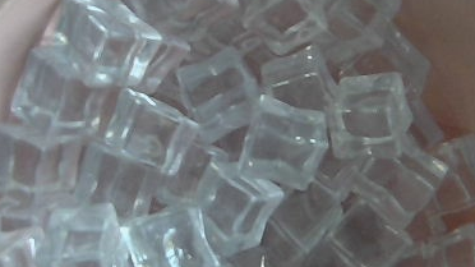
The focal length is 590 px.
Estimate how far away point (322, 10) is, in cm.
19.7
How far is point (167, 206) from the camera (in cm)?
19.7
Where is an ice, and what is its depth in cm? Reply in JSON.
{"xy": [285, 142], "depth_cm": 20.1}
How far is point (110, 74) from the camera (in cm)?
18.3
